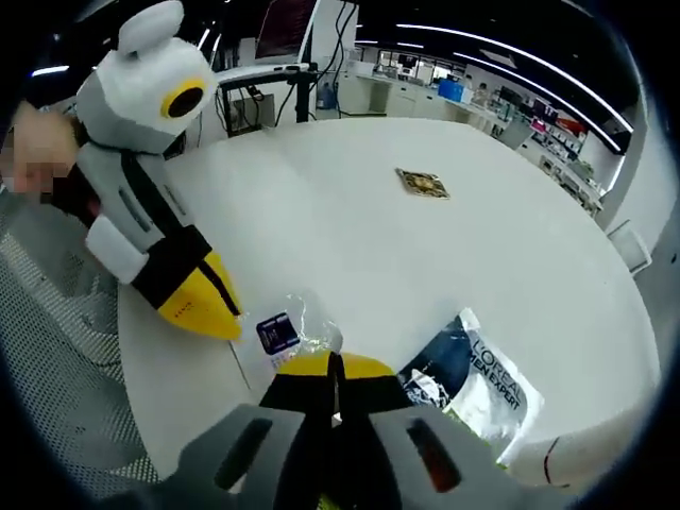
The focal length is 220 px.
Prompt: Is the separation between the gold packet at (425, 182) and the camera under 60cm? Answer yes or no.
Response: Yes.

